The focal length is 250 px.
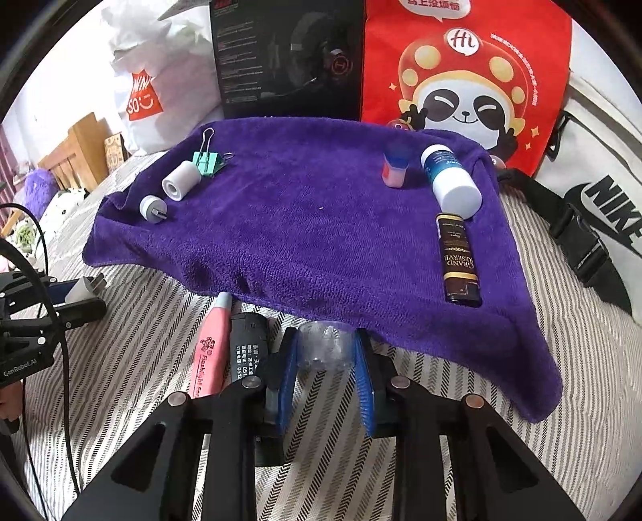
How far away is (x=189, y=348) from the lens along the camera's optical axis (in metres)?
0.12

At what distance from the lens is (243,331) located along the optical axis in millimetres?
119

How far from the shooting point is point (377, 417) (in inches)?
2.60

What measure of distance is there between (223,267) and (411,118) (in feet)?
0.79

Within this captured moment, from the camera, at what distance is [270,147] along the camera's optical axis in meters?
0.25

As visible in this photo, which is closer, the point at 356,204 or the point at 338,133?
the point at 356,204

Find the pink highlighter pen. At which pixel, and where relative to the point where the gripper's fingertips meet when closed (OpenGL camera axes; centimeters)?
[213,345], offset (-5.9, -0.1, 1.6)

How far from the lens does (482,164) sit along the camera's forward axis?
0.18 metres

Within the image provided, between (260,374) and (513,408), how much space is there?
0.443ft

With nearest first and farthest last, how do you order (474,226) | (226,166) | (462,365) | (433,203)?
(462,365) < (474,226) < (433,203) < (226,166)

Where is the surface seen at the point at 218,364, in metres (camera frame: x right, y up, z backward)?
(-0.053, -0.046, -0.108)

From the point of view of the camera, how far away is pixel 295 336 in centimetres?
11.3

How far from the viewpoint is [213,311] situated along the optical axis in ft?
0.41

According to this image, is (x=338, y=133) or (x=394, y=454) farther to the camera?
(x=338, y=133)

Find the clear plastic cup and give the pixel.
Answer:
[326,347]

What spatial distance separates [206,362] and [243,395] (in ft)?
0.17

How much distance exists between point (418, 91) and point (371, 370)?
0.26 metres

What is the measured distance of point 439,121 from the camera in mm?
207

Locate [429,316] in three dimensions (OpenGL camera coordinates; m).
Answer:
(0.043, -0.018, -0.095)
